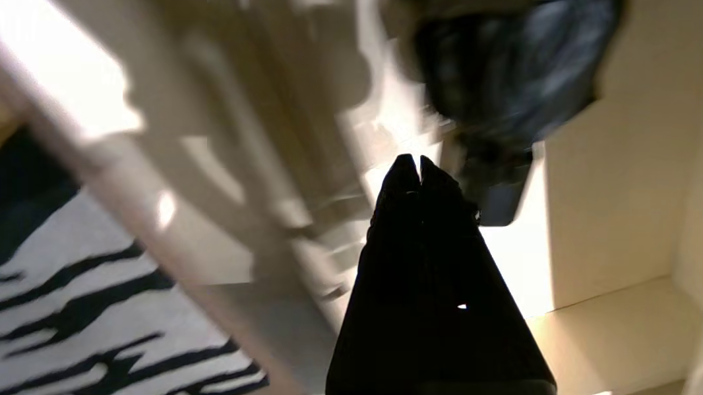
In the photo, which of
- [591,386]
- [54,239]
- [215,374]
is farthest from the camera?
[215,374]

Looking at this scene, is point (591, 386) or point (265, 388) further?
point (265, 388)

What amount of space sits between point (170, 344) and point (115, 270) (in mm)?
182

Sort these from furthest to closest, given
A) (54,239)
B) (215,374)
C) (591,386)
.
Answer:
(215,374) → (54,239) → (591,386)

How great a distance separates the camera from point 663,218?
269mm

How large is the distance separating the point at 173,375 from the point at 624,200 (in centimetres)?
78.9

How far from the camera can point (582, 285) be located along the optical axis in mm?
300

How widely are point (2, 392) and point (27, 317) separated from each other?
0.21 m

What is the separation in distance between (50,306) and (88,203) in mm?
216

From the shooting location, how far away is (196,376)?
78.8cm

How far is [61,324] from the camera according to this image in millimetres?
677

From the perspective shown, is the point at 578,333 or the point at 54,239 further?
the point at 54,239

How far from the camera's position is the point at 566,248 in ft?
0.91

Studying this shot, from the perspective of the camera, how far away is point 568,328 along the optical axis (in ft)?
0.98

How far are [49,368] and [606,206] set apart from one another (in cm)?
86.9

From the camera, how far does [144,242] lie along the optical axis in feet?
1.98

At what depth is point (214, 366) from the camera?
778 millimetres

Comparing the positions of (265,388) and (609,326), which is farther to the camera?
(265,388)

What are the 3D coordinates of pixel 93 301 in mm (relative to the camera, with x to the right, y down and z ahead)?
(-387, 157, 657)

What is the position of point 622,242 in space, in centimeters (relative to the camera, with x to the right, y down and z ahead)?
(18.7, 3.1, 28.0)

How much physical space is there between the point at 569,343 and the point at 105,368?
0.76 metres

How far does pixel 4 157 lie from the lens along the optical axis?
50.9 cm

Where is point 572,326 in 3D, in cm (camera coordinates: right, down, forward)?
(16.3, 9.5, 30.1)
